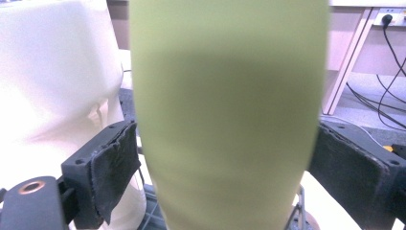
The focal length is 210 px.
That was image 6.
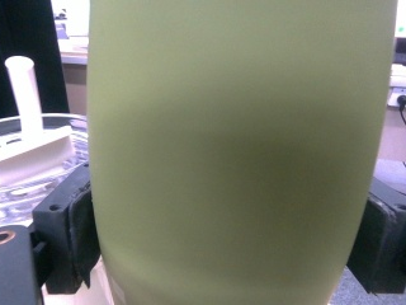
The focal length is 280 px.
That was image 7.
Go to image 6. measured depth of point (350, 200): 7.3 cm
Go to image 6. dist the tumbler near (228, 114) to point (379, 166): 4.8 cm
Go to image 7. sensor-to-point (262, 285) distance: 6.4 cm
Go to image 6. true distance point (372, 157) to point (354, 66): 145.3 cm
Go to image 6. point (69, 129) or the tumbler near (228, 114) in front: the tumbler near (228, 114)
